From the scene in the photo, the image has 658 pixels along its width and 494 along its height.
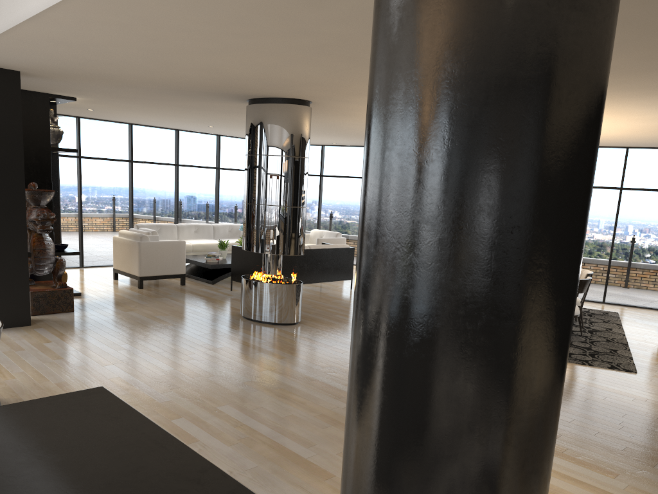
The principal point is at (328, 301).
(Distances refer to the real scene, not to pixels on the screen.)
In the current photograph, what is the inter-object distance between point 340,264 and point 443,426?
25.4ft

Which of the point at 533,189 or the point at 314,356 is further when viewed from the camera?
the point at 314,356

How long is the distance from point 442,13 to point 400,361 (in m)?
1.22

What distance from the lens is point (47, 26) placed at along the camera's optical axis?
4.05m

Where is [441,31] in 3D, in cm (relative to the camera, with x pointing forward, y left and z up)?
(190, -38, 90)

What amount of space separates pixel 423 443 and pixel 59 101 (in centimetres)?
773

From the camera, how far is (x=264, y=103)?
6.74m

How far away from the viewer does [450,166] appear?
77.3 inches

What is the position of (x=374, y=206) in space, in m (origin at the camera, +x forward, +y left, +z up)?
(2.13, -0.17, 0.36)

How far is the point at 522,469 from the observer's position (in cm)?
220

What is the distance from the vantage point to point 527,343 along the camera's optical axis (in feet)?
6.86

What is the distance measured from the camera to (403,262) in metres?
2.08

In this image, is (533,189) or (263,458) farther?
(263,458)

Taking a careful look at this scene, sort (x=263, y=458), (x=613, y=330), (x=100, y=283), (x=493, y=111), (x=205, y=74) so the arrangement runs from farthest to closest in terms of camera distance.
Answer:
(x=100, y=283)
(x=613, y=330)
(x=205, y=74)
(x=263, y=458)
(x=493, y=111)

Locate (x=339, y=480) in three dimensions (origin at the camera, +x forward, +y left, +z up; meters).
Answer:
(3.42, -0.06, -1.08)

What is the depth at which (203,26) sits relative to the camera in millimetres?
3792

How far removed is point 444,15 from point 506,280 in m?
0.92

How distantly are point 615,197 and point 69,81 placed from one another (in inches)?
343

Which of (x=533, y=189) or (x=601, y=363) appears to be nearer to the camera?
(x=533, y=189)

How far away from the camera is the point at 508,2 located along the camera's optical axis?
1844 millimetres

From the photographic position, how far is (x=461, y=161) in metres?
1.95

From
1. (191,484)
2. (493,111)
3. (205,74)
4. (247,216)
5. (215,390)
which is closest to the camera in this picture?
(191,484)

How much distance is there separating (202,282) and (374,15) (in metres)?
8.17
